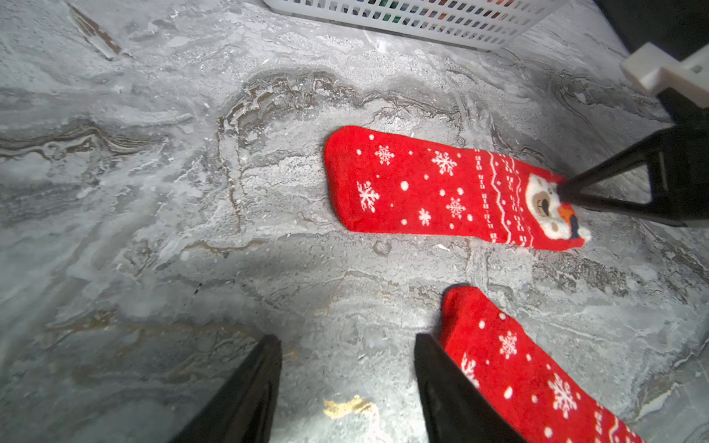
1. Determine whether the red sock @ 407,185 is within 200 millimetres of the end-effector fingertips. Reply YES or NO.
YES
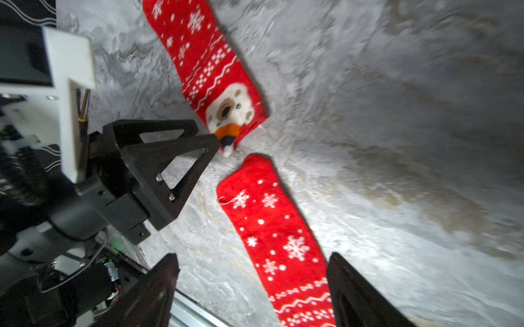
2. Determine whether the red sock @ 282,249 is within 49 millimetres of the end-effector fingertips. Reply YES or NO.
NO
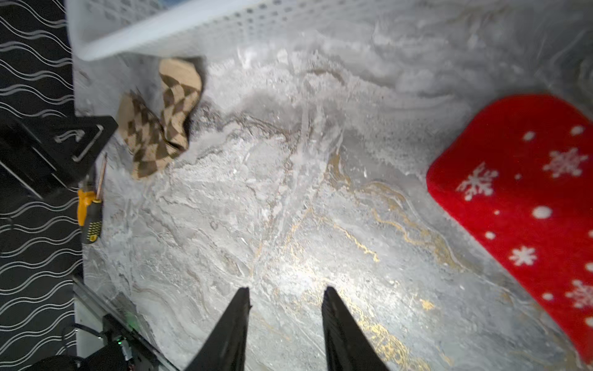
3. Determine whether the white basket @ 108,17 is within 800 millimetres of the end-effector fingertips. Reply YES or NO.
YES
